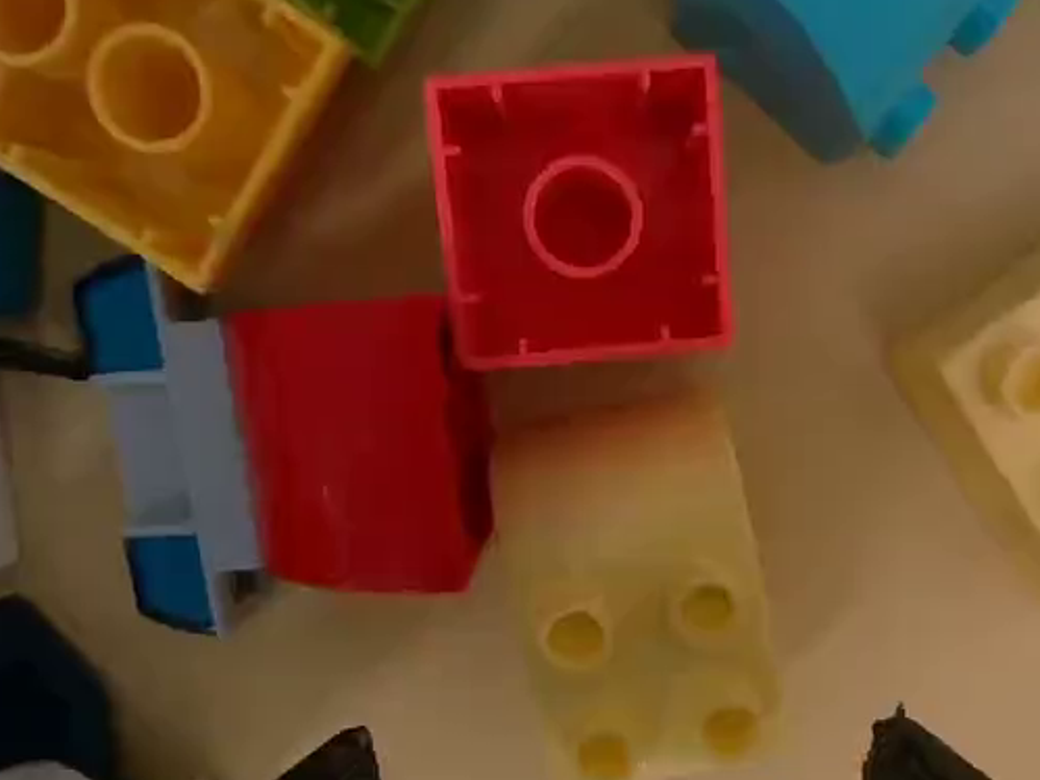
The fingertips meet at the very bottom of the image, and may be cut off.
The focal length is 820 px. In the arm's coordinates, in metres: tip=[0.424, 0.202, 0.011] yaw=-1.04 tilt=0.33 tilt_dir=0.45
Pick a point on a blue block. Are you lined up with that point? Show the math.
Blue block: at (836, 38)
Where the gripper would land: (626, 735)
Gap right in the image: about 0.023 m
Gap up in the image: about 0.081 m
Image right, in the arm's axes = (cos(yaw), sin(yaw)) = (cos(-1.04), sin(-1.04)) = (0.506, -0.862)
Image up, in the arm's axes = (-sin(yaw), cos(yaw)) = (0.862, 0.506)
Move = gap right * image right + gap up * image up = 0.023 * (0.506, -0.862) + 0.081 * (0.862, 0.506) = (0.081, 0.021) m
New position = tip + move = (0.424, 0.202) + (0.081, 0.021) = (0.505, 0.223) m
Distance to move = sqrt(0.081^2 + 0.021^2) = 0.084 m
Lined up (within 0.02 m)? 0.084 >= 0.02, so no
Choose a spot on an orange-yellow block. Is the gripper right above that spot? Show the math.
Orange-yellow block: at (151, 92)
Where the gripper would land: (626, 735)
Gap right in the image: about -0.054 m
Gap up in the image: about 0.078 m
Image right, in the arm's axes = (cos(yaw), sin(yaw)) = (cos(-1.04), sin(-1.04)) = (0.506, -0.862)
Image up, in the arm's axes = (-sin(yaw), cos(yaw)) = (0.862, 0.506)
Move = gap right * image right + gap up * image up = -0.054 * (0.506, -0.862) + 0.078 * (0.862, 0.506) = (0.040, 0.086) m
New position = tip + move = (0.424, 0.202) + (0.040, 0.086) = (0.464, 0.288) m
Distance to move = sqrt(0.040^2 + 0.086^2) = 0.095 m
Lined up (within 0.02 m)? 0.095 >= 0.02, so no
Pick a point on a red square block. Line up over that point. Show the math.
Red square block: at (582, 215)
Where the gripper would land: (626, 735)
Gap right in the image: about -0.005 m
Gap up in the image: about 0.064 m
Image right, in the arm's axes = (cos(yaw), sin(yaw)) = (cos(-1.04), sin(-1.04)) = (0.506, -0.862)
Image up, in the arm's axes = (-sin(yaw), cos(yaw)) = (0.862, 0.506)
Move = gap right * image right + gap up * image up = -0.005 * (0.506, -0.862) + 0.064 * (0.862, 0.506) = (0.053, 0.037) m
New position = tip + move = (0.424, 0.202) + (0.053, 0.037) = (0.477, 0.239) m
Distance to move = sqrt(0.053^2 + 0.037^2) = 0.065 m
Lined up already (within 0.02 m)? 0.065 >= 0.02, so no
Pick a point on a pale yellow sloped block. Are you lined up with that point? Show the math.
Pale yellow sloped block: at (638, 595)
Where the gripper would land: (626, 735)
Gap right in the image: about 0.002 m
Gap up in the image: about 0.019 m
Image right, in the arm's axes = (cos(yaw), sin(yaw)) = (cos(-1.04), sin(-1.04)) = (0.506, -0.862)
Image up, in the arm's axes = (-sin(yaw), cos(yaw)) = (0.862, 0.506)
Move = gap right * image right + gap up * image up = 0.002 * (0.506, -0.862) + 0.019 * (0.862, 0.506) = (0.017, 0.008) m
New position = tip + move = (0.424, 0.202) + (0.017, 0.008) = (0.441, 0.210) m
Distance to move = sqrt(0.017^2 + 0.008^2) = 0.019 m
Lined up (within 0.02 m)? 0.019 < 0.02, so yes
